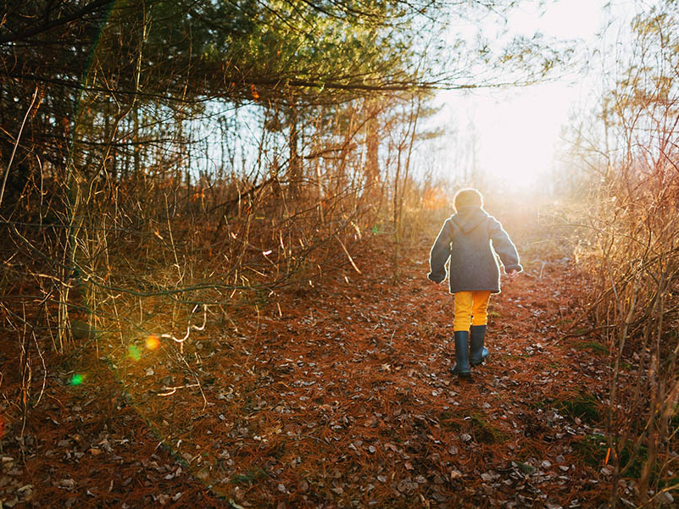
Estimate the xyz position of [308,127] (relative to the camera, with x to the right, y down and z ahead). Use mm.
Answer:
(-564, -2274, 7311)

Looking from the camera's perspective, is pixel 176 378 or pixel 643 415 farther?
pixel 176 378

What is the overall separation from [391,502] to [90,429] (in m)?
2.24

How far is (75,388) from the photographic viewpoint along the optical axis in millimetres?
3402

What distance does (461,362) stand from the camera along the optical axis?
400 centimetres

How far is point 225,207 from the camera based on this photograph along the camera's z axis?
6.92 metres

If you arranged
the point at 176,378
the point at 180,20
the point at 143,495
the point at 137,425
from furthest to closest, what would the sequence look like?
the point at 180,20
the point at 176,378
the point at 137,425
the point at 143,495

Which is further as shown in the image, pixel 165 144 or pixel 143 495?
pixel 165 144

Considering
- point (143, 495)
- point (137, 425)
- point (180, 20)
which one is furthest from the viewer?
point (180, 20)

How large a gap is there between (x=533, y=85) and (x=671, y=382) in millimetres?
4252

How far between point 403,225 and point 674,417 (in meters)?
7.54

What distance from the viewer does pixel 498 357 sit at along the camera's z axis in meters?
4.42

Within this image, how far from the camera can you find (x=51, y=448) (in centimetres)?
282

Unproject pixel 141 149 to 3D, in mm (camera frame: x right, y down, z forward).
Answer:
(-2145, -1137, 4388)

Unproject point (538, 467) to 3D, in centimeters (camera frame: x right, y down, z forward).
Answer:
(135, 145, 280)

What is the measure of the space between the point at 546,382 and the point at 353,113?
18.3 ft

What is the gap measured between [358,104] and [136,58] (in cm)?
496

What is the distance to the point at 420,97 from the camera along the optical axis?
19.0 feet

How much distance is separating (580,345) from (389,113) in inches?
243

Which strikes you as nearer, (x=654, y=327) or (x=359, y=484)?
(x=359, y=484)

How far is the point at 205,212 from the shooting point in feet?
13.6

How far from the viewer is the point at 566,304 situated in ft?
19.6

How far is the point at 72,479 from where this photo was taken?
8.53ft
